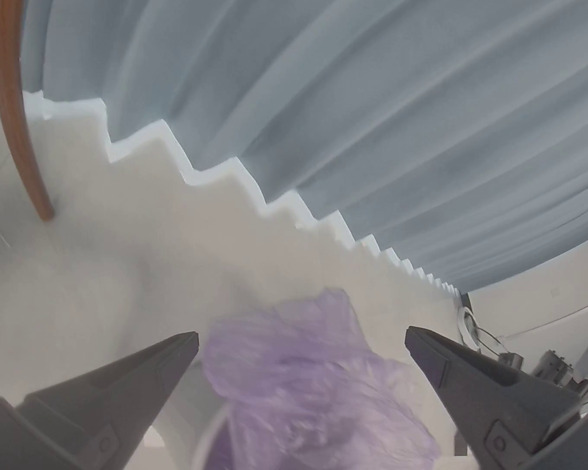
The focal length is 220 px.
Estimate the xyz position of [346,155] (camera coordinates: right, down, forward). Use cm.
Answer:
(13.4, -20.3, 54.6)

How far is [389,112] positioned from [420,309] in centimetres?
110.2

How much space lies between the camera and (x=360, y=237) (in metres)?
0.80

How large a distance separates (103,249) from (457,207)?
96.4 centimetres

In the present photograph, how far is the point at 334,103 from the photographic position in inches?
15.15

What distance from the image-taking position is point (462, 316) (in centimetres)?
164.6

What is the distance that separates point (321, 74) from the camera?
0.37 metres

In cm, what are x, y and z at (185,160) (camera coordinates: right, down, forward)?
(-25.3, -17.2, 47.6)

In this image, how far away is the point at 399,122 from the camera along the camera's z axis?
440mm

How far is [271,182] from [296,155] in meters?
0.10

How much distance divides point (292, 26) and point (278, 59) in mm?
54

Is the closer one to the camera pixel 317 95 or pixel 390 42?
pixel 390 42

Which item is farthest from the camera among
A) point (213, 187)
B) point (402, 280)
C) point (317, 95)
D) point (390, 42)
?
point (402, 280)

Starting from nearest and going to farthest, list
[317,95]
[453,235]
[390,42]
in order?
[390,42]
[317,95]
[453,235]

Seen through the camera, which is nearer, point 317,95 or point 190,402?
point 190,402

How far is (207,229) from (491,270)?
6.199 ft

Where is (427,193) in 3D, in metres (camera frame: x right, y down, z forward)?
(0.397, -0.118, 0.597)

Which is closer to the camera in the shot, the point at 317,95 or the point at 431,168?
the point at 317,95

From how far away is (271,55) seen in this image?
0.906 ft

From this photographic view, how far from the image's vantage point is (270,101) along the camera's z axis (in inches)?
14.56

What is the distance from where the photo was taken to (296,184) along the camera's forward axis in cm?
52.7

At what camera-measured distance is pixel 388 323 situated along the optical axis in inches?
31.95

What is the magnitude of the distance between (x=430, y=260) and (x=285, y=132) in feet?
3.58
